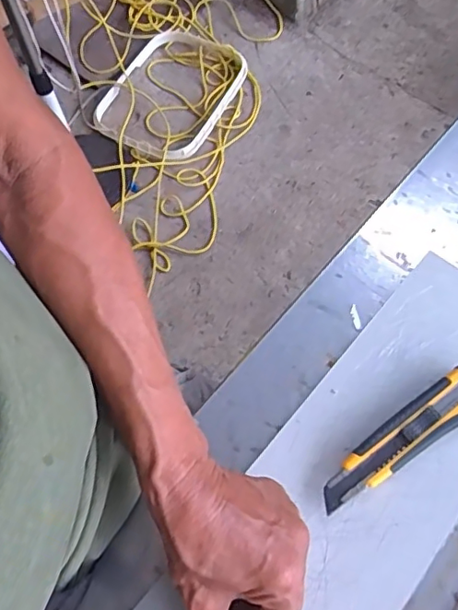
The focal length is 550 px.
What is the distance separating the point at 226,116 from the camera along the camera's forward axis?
59.95 inches

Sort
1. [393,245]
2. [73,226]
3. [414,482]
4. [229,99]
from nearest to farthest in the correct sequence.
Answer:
[73,226] → [414,482] → [393,245] → [229,99]

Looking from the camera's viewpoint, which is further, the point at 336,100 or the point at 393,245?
the point at 336,100

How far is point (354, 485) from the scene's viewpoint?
16.57 inches

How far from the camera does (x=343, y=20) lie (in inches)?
66.49

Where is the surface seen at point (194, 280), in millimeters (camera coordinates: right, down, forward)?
(-84, -63, 1358)

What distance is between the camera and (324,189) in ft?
4.715

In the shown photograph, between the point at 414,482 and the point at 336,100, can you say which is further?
the point at 336,100

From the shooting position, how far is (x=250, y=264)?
136.6cm

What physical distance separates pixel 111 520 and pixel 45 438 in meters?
0.154

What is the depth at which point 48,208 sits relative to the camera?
325 millimetres

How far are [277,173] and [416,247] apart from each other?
3.302 ft

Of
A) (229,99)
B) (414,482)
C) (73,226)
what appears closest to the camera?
(73,226)

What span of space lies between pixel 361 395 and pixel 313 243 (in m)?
0.950

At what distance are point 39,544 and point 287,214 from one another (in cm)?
121.9

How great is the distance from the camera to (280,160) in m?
1.486

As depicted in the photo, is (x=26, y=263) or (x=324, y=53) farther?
(x=324, y=53)

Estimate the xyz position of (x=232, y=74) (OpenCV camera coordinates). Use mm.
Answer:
(11, -694, 1580)

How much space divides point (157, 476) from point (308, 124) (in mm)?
1369

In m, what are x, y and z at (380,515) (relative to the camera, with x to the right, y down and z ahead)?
(0.112, 0.155, 0.426)

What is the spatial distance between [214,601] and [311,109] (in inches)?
56.74

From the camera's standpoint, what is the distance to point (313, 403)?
1.510 feet

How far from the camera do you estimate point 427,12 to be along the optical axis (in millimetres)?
1699
